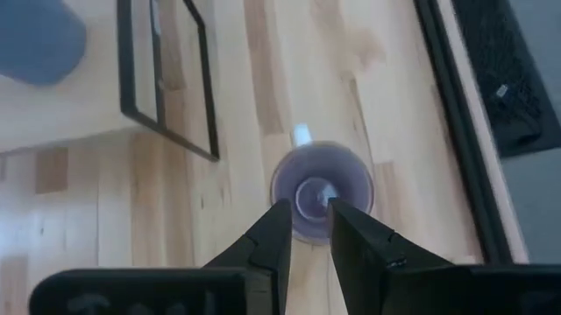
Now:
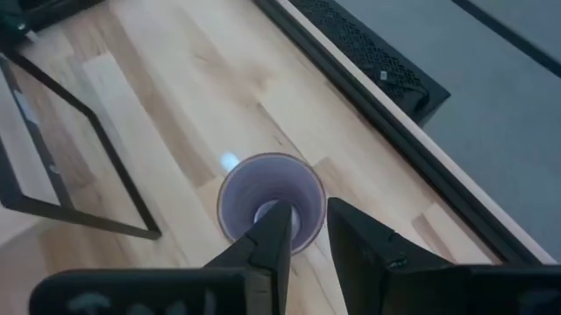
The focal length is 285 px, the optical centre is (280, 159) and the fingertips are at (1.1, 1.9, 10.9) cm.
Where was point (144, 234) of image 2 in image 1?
[206, 155]
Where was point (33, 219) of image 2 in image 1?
[134, 123]
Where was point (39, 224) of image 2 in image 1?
[136, 127]
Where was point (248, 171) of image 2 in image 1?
[312, 152]
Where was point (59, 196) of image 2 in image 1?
[158, 112]
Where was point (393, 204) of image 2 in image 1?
[429, 228]
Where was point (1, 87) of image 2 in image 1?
out of view
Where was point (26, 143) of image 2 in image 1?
[148, 54]
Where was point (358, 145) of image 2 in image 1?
[428, 163]
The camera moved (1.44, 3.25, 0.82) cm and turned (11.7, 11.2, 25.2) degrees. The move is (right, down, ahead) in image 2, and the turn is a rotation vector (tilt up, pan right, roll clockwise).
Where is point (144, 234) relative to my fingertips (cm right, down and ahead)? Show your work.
Match in image 1: (206, 155)
Lens distortion: small
With the camera's turn undone = (206, 155) rotated by (-11.7, -11.2, -25.2) degrees = (160, 263)
Parallax in y = 263 - 234 = 29 px
Pixels from centre = 263 - 159 = 104 px
Depth = (focal length * move down - pixels from centre * move ahead) / parallax = (285 * 3.25 - 104 * 0.82) / 29 = (926.25 - 85.28) / 29 = 840.97 / 29 = 29.0 cm
Right of the camera ~ -14.0 cm
Down from the camera ~ 7.6 cm
Offset = (right, down, depth) - fingertips = (-14.0, 7.6, 29.0) - (1.1, 1.9, 10.9) = (-15.1, 5.7, 18.1) cm
Is that point where the fingertips would close? no
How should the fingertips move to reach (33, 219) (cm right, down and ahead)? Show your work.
Match in image 1: (134, 123)
Lens distortion: small
With the camera's turn undone = (134, 123) rotated by (-11.7, -11.2, -25.2) degrees = (64, 268)
Parallax in y = 268 - 219 = 49 px
Pixels from centre = 268 - 159 = 109 px
Depth = (focal length * move down - pixels from centre * move ahead) / parallax = (285 * 3.25 - 109 * 0.82) / 49 = (926.25 - 89.38) / 49 = 836.87 / 49 = 17.1 cm
Right of the camera ~ -15.0 cm
Down from the camera ~ 3.6 cm
Offset = (right, down, depth) - fingertips = (-15.0, 3.6, 17.1) - (1.1, 1.9, 10.9) = (-16.1, 1.7, 6.2) cm
Is that point where the fingertips would close? no
